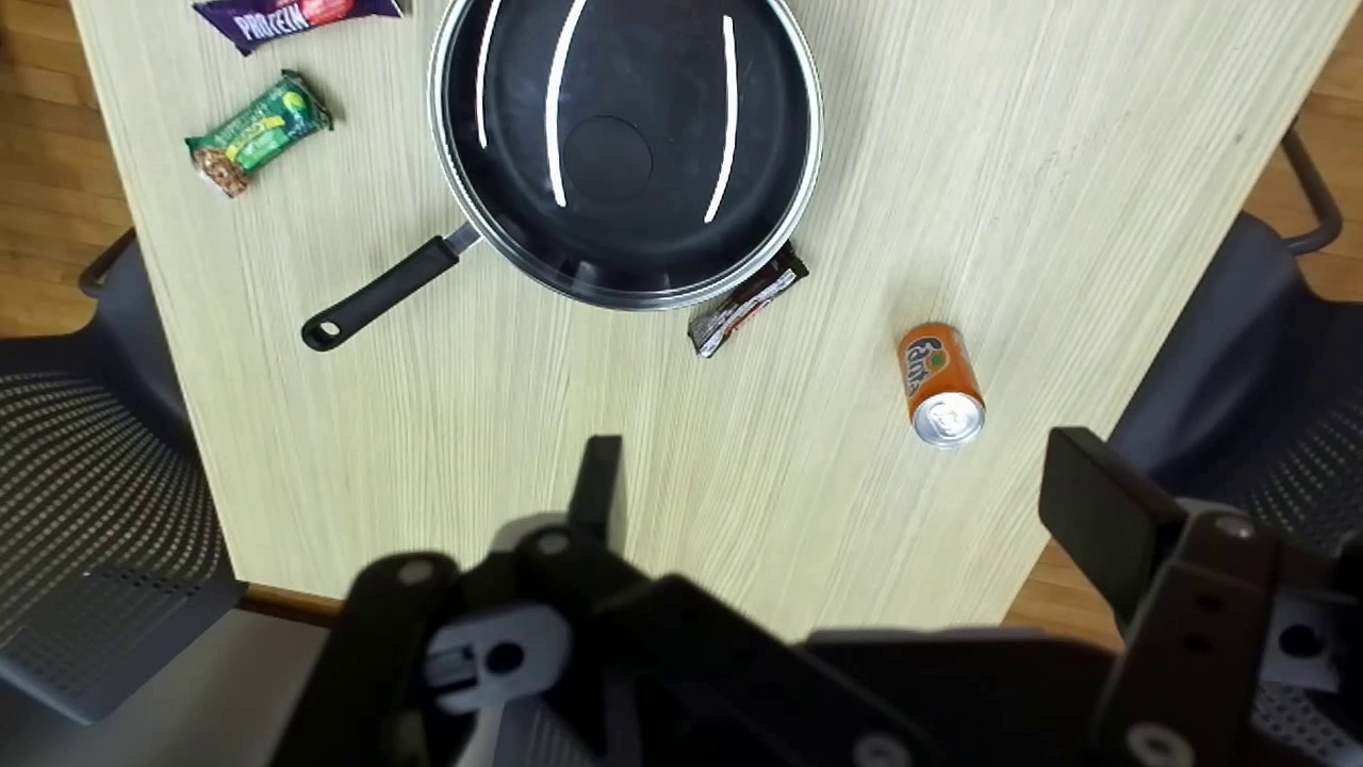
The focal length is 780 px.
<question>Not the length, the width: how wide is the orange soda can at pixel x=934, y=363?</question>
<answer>Something like 5.4 centimeters.</answer>
